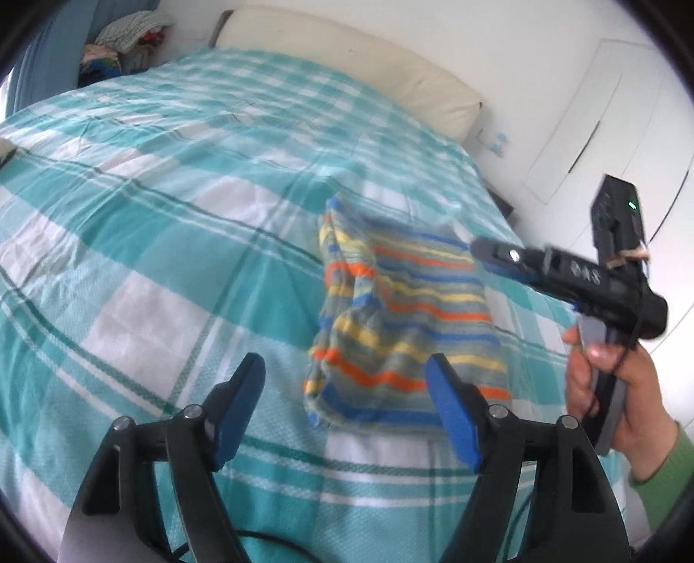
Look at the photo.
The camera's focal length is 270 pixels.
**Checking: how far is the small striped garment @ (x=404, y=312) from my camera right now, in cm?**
23.2 cm

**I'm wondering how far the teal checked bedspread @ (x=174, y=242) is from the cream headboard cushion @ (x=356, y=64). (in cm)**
143.5 cm

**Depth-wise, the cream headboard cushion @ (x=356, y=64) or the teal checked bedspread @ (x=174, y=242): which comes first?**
the teal checked bedspread

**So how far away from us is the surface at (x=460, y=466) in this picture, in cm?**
15.2 cm

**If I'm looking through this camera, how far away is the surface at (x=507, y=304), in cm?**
34.0 cm

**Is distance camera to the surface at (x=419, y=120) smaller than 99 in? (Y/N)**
Y

